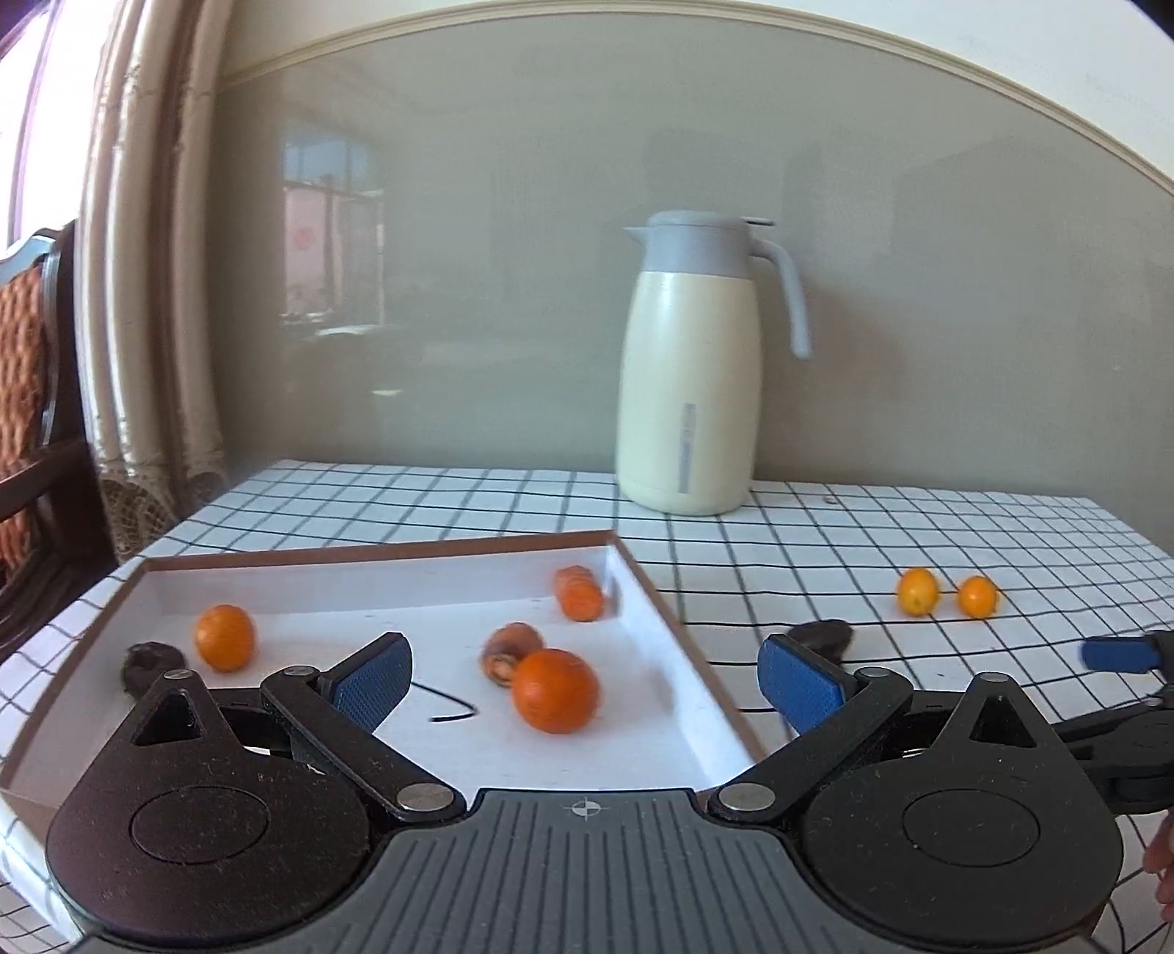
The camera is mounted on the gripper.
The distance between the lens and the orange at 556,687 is 237 millimetres.
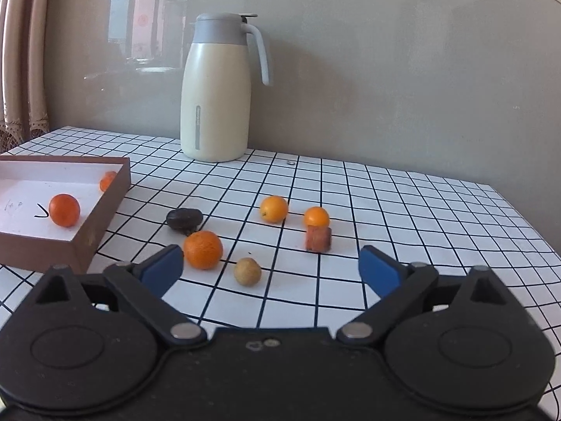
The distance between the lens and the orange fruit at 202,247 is 260 millimetres.
